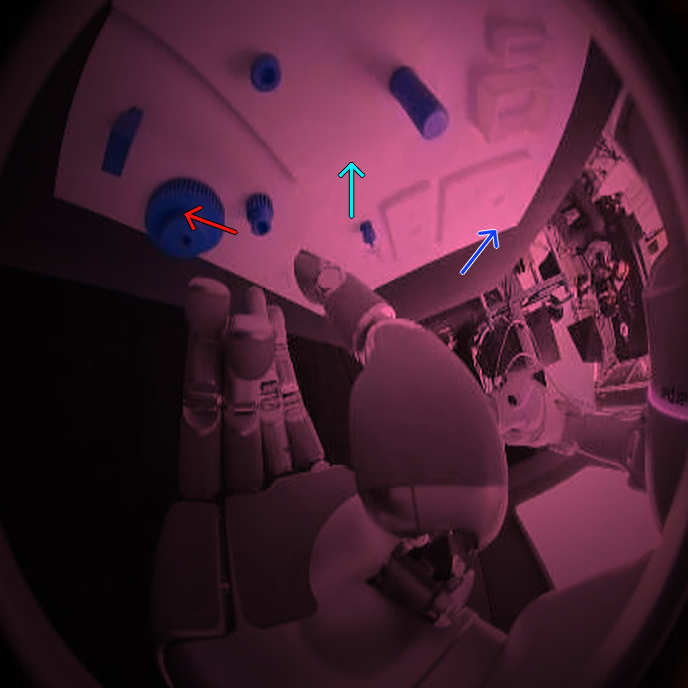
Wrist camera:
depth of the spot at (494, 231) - 10.7 in
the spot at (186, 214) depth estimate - 4.0 in
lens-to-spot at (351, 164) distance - 5.2 in
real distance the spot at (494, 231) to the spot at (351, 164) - 11.1 in
